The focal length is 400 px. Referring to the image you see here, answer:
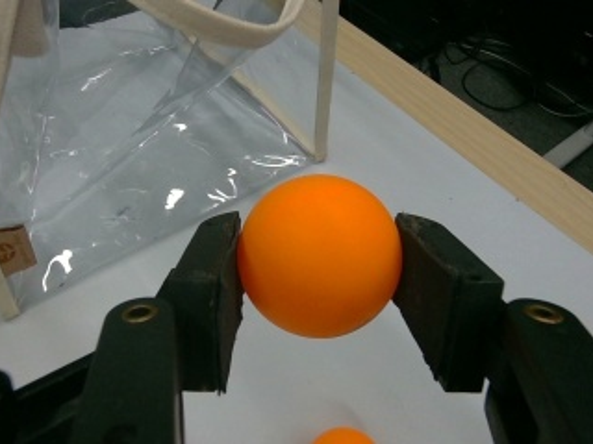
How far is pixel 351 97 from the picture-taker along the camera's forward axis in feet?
1.28

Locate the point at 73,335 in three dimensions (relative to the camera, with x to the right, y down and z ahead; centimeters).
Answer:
(-13.1, 6.7, 23.1)

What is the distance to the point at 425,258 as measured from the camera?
8.1 cm

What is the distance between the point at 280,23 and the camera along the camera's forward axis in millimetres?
142

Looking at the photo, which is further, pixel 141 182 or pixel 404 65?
pixel 404 65

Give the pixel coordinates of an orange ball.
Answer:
(319, 254)

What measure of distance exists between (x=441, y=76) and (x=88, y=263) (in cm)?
157.9

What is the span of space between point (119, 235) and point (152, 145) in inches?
3.52

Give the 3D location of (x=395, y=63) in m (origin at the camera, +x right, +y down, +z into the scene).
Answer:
(0.115, -0.185, 0.471)

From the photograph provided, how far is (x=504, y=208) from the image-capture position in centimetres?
33.0

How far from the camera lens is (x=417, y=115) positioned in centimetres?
41.9

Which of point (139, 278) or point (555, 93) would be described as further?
point (555, 93)

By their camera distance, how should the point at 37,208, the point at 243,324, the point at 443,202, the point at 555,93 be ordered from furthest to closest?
the point at 555,93 > the point at 443,202 > the point at 37,208 > the point at 243,324

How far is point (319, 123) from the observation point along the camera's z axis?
0.31 meters

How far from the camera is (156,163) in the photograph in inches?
12.33

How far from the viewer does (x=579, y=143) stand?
1370 millimetres

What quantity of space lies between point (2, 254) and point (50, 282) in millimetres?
40

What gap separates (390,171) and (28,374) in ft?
0.94
